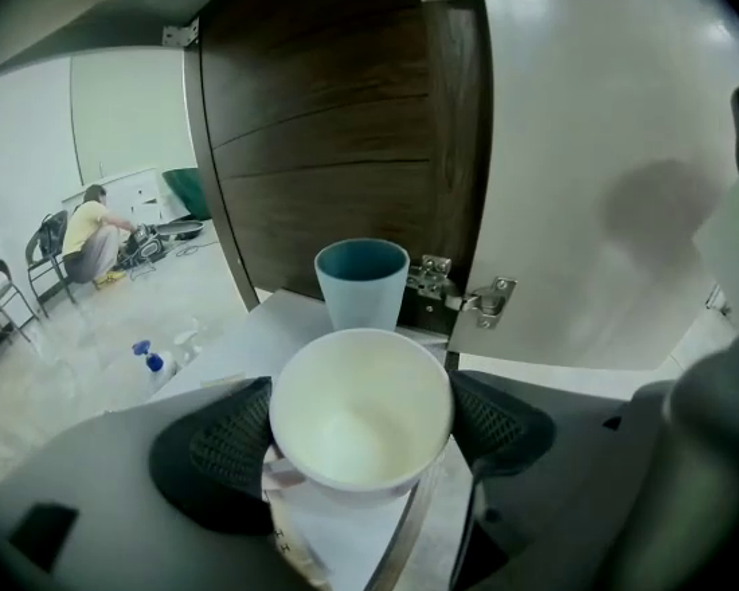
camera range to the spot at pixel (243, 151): 231 millimeters
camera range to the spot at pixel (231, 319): 643 millimeters
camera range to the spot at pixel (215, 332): 592 millimeters
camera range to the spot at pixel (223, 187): 288 millimeters
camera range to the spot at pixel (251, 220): 306 millimeters
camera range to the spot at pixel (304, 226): 268 millimeters
